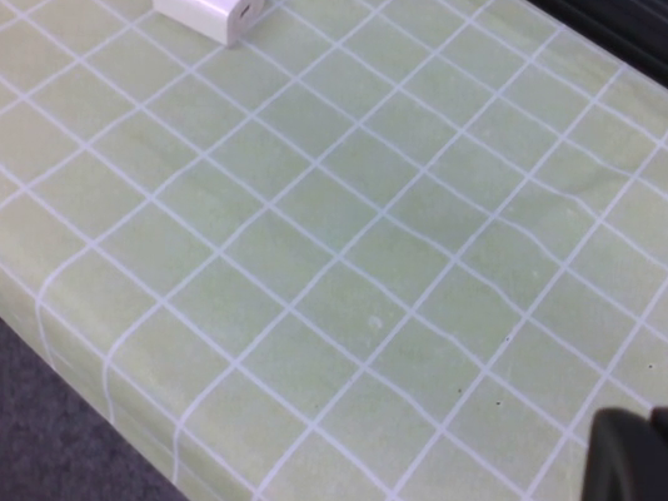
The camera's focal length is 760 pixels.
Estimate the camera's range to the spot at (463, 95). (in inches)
~18.9 inches
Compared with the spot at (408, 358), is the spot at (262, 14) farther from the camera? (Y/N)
Y
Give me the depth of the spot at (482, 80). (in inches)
~19.3 inches
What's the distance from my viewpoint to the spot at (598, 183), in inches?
~18.0 inches
